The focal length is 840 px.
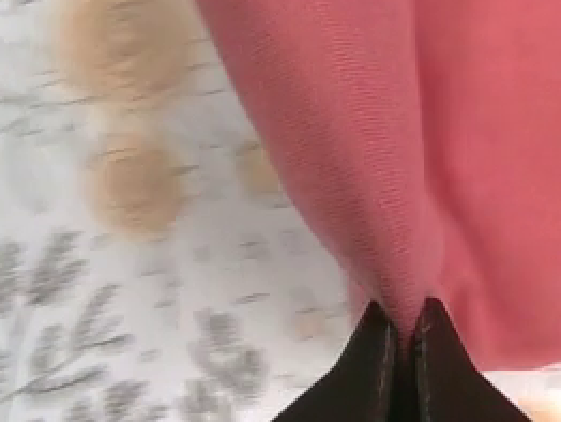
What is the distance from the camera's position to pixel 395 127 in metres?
0.142

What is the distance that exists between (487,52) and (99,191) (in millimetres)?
118

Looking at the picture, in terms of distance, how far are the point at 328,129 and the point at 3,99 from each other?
0.143m

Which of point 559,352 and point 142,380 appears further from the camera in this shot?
point 142,380

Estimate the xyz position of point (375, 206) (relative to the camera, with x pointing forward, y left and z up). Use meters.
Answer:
(0.137, -0.016, 0.001)

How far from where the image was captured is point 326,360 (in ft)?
0.843

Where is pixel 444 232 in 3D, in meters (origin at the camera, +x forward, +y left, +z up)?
(0.219, -0.044, -0.006)

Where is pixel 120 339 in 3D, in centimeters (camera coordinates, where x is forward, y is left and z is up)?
(26.3, 4.7, -3.9)

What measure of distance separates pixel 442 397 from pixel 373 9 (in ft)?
0.242

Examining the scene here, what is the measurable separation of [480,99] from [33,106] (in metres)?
0.127

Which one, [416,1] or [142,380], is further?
[142,380]

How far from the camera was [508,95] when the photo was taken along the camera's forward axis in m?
0.218

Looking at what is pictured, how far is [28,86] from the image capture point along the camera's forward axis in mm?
251

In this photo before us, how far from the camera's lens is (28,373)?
269mm

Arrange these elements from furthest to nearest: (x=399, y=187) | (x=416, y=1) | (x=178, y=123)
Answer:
(x=178, y=123) > (x=416, y=1) > (x=399, y=187)

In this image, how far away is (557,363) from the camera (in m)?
0.248

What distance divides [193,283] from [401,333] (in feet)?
0.458

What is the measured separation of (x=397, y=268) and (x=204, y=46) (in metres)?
0.129

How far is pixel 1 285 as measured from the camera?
26.4cm

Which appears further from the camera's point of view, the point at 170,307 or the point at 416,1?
the point at 170,307

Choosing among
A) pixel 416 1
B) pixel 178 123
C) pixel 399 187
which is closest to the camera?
pixel 399 187

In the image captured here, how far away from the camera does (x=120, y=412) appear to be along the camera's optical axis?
268mm

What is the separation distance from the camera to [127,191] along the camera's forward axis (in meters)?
0.254
